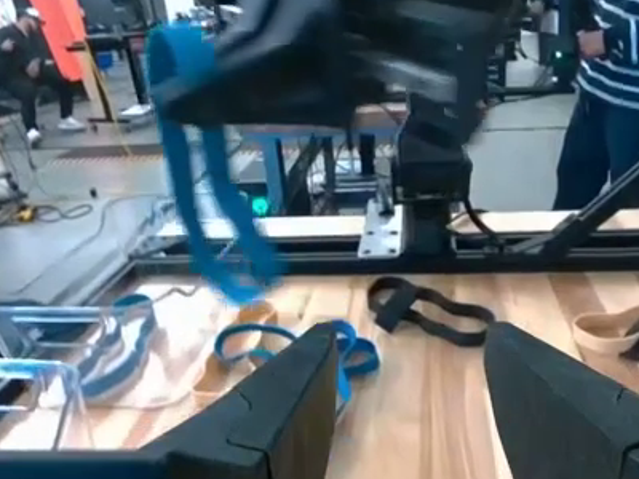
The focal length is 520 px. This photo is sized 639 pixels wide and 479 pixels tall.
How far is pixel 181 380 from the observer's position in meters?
0.47

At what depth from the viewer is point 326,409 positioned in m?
0.09

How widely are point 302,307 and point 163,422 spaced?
0.19 m

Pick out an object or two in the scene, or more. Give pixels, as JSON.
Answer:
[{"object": "black band", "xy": [425, 312]}, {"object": "blue rubber band", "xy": [202, 190]}]

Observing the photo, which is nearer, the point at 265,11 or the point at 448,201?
the point at 265,11

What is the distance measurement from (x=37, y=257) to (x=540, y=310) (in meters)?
3.09

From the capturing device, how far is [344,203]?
258.6cm

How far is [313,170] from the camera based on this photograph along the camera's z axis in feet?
9.05

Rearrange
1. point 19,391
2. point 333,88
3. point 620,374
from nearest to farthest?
1. point 333,88
2. point 620,374
3. point 19,391

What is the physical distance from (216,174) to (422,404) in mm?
267

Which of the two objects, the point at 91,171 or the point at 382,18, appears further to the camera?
the point at 91,171

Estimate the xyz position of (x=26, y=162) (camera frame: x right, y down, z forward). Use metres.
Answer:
(-2.317, -0.611, 4.368)

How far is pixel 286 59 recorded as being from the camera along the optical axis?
221 mm

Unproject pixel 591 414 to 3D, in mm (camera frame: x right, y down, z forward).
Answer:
(35, 23, 63)

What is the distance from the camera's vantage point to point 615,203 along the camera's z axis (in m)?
0.53

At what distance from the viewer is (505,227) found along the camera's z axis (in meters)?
0.67

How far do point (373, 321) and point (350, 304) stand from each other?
0.138ft

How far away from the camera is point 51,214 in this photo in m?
3.64
